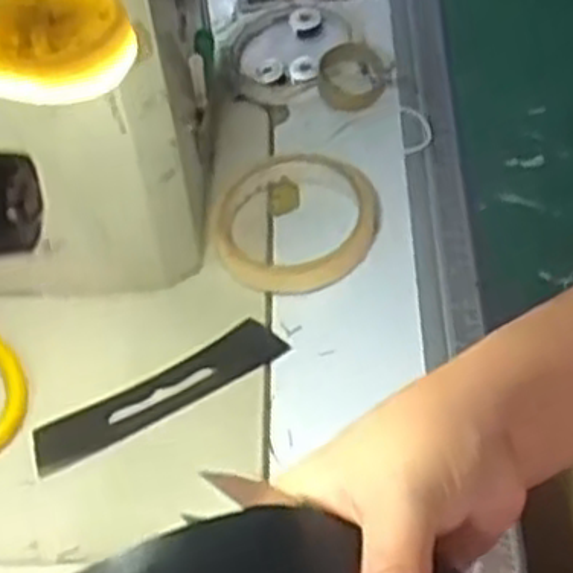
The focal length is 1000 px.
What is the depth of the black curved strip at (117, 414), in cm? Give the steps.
Edges: (35, 458), (275, 333)
Physical size ≈ 13.3 cm
Size in pixels = sqrt((275 - 35)^2 + (458 - 333)^2) = 271 px
Distance = focal length * physical size / size in pixels = 1000 * 13.3 / 271 = 49.1 cm
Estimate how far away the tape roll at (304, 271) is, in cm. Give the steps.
Edges: (210, 225), (380, 224)
Physical size ≈ 9.2 cm
Size in pixels = sqrt((380 - 210)^2 + (225 - 224)^2) = 170 px
Distance = focal length * physical size / size in pixels = 1000 * 9.2 / 170 = 54.1 cm
